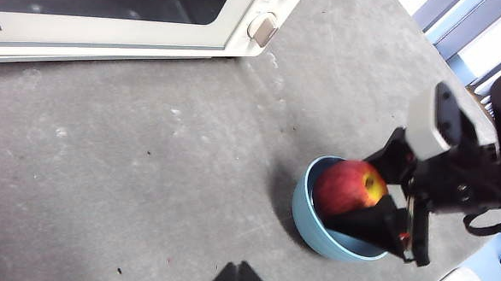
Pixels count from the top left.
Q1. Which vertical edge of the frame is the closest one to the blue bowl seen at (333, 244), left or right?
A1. Right.

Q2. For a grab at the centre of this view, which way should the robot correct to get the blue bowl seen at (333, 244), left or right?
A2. Right.

